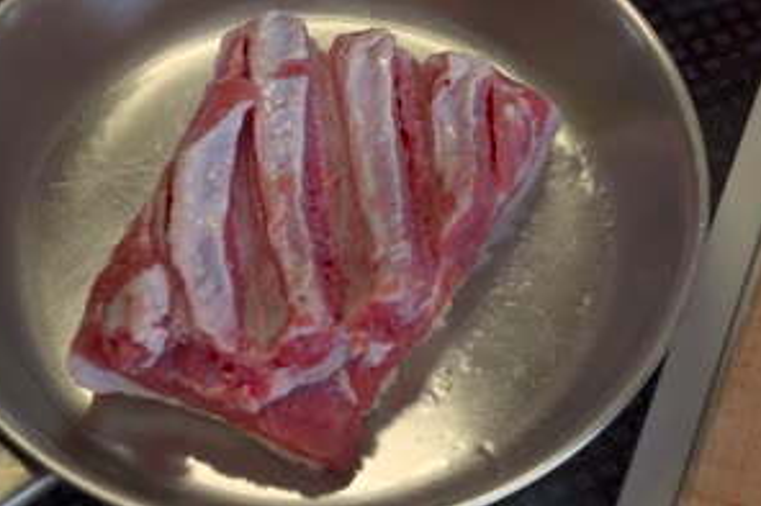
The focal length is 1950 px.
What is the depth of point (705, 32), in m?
0.800
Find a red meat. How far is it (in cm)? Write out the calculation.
Position in the image: (307, 235)
Edge pixels: (147, 394), (476, 60)
Apparent size = sqrt((476 - 147)^2 + (394 - 60)^2) = 469 px
Physical size: about 16.5 cm
Depth = focal length * physical size / apparent size = 1950 * 16.5 / 469 = 68.6 cm
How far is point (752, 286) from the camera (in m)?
0.730
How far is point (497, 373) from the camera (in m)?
0.711
